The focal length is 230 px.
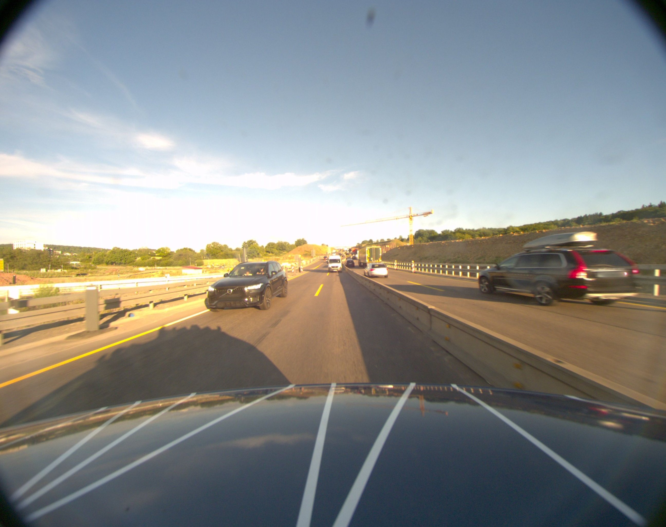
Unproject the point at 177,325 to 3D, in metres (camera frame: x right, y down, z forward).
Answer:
(-4.74, 1.77, 7.05)

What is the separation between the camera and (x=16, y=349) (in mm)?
5091

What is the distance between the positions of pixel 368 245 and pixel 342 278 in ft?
55.4

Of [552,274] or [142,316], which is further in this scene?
[142,316]

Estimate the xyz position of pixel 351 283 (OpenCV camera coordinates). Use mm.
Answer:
(1374, 1383, 18708)

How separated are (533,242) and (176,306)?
31.4 metres

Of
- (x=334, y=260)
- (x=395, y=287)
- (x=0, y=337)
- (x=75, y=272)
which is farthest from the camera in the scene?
(x=75, y=272)

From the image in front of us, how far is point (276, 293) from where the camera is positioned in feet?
30.7

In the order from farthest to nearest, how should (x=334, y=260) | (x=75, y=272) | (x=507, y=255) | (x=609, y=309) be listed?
(x=75, y=272) > (x=334, y=260) > (x=507, y=255) > (x=609, y=309)

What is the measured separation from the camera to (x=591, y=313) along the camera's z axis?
5.73m

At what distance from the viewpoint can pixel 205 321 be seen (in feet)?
24.1

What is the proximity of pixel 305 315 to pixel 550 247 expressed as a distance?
25.2 metres

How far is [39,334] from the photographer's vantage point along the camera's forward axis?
6.31m

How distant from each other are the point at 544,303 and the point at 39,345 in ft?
48.1

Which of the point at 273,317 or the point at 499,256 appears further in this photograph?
the point at 499,256

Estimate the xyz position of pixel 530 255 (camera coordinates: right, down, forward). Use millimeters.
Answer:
(19023, -1041, 22688)

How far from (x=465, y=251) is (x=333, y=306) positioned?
108 feet

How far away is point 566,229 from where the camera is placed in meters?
22.6

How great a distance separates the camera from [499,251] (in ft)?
91.0

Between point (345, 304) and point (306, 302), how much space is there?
1919mm

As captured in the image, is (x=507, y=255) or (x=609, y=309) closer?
(x=609, y=309)

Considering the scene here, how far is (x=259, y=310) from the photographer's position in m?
7.91

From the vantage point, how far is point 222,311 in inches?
323
